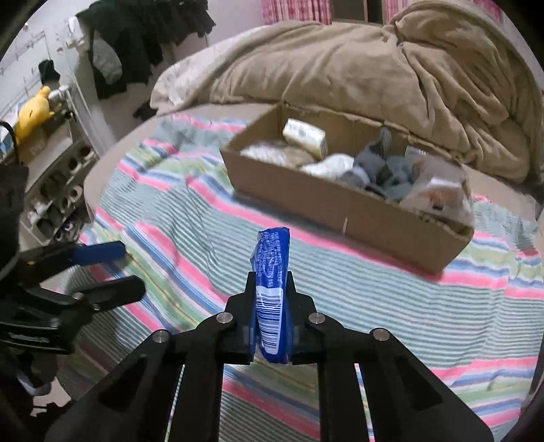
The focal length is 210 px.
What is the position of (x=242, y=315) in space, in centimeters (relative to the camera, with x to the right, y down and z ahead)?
(-1.1, 3.9, 8.2)

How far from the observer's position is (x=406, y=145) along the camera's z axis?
7.65 inches

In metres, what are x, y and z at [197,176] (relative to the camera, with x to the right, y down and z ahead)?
(-0.097, -0.062, 0.267)

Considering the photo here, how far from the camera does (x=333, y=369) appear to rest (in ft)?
0.167

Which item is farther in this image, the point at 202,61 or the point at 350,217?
the point at 202,61

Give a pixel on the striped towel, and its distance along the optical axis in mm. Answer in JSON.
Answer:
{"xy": [391, 306], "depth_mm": 149}

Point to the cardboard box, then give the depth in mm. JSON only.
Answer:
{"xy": [340, 207], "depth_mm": 170}

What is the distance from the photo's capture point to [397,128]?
0.191 meters

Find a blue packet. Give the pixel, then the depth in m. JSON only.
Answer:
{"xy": [272, 299], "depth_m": 0.089}

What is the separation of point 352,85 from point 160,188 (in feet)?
1.374

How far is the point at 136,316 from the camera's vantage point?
0.164 metres

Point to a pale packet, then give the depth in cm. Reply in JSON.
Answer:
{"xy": [306, 136], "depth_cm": 21.2}

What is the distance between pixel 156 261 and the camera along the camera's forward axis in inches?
7.57

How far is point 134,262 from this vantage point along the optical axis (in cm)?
18.4

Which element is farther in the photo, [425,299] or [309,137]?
[309,137]

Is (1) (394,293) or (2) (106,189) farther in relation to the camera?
(2) (106,189)

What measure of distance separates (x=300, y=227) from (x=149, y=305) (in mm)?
177

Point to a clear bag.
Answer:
[438,190]

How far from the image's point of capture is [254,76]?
17.17 inches

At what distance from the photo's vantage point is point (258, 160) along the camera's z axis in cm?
18.3

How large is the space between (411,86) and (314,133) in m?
0.305

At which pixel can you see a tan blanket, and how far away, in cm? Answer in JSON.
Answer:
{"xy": [374, 78], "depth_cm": 31.0}

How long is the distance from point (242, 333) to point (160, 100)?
85.2 cm
